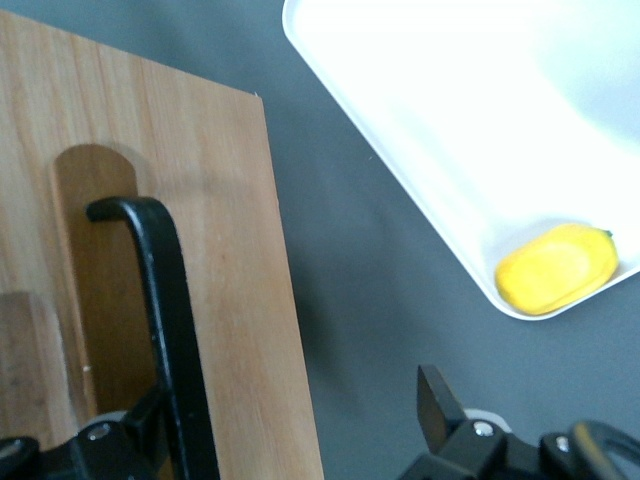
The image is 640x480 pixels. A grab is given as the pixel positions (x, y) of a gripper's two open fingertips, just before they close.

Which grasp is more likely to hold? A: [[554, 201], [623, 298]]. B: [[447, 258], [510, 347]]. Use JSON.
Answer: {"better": "A", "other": "misses"}

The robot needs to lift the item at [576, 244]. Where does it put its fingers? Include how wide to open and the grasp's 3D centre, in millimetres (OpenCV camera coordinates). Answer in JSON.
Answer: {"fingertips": [[525, 226], [583, 308]], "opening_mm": 73, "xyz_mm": [175, 20, 292]}

